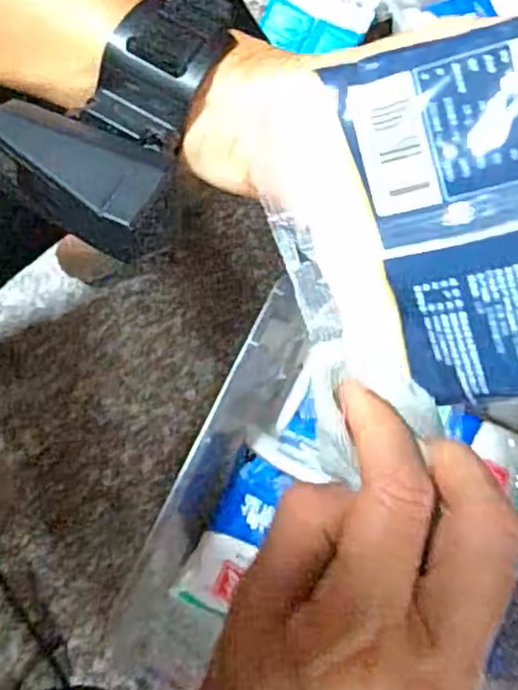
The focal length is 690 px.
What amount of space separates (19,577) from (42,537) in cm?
3.5

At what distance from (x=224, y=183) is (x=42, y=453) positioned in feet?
1.637

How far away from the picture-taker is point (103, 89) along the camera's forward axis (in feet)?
0.752

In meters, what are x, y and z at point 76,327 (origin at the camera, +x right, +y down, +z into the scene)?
(-0.176, -0.025, 0.688)

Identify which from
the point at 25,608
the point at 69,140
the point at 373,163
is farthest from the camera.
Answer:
the point at 25,608

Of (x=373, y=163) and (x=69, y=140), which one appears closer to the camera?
(x=373, y=163)

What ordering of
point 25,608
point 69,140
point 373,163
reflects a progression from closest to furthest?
point 373,163
point 69,140
point 25,608

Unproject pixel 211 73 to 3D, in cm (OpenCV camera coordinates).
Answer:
(-1.6, -9.3, 22.0)

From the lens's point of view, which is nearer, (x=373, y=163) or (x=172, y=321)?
(x=373, y=163)

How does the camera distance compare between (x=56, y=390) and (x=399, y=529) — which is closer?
(x=399, y=529)

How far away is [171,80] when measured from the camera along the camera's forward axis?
21.9 cm

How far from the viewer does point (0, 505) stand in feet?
2.200

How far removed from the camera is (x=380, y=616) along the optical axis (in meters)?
0.187

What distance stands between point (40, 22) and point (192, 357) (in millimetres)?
470

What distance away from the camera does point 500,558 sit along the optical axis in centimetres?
19.4

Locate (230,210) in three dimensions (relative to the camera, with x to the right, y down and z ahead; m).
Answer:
(-0.028, -0.141, 0.690)

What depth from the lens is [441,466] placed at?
212 millimetres

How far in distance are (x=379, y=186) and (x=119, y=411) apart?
1.706 ft

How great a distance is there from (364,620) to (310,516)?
1.50 inches

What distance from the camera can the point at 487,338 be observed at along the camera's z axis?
0.664 feet

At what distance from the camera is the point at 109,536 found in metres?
0.664

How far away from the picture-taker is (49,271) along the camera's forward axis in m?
0.692

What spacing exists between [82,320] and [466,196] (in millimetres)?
551
